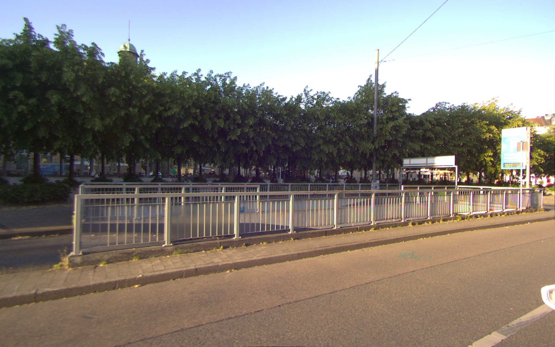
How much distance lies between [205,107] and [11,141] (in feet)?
29.1

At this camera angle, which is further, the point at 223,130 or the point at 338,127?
the point at 338,127

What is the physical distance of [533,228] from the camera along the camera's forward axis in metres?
8.74

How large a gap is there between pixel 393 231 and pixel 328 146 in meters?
12.8

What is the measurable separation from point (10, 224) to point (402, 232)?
10.3 meters

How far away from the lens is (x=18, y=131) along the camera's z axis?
11.7 metres

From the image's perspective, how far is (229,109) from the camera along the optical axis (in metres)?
17.2

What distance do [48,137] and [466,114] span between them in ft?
92.9

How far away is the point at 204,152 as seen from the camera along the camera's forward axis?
17423 millimetres

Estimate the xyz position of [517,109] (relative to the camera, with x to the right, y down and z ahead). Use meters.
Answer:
(21.39, -5.73, 25.59)

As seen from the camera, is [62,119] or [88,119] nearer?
[88,119]

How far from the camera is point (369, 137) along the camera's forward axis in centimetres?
2133

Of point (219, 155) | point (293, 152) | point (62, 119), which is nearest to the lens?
point (62, 119)

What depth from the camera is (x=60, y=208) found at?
36.1 ft

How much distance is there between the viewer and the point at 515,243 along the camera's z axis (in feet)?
22.2

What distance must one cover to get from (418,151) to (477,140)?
600 cm

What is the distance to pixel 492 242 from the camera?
22.7ft

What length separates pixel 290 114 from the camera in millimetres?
20120

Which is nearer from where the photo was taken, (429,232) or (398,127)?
(429,232)

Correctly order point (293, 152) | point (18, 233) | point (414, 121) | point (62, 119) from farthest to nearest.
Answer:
point (414, 121) > point (293, 152) > point (62, 119) > point (18, 233)

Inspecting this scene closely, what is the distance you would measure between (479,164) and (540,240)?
20.5 meters

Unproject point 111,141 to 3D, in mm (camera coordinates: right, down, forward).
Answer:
(-8311, -1598, 14028)

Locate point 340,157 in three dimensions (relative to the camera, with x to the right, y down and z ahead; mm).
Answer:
(4485, -1313, 20934)
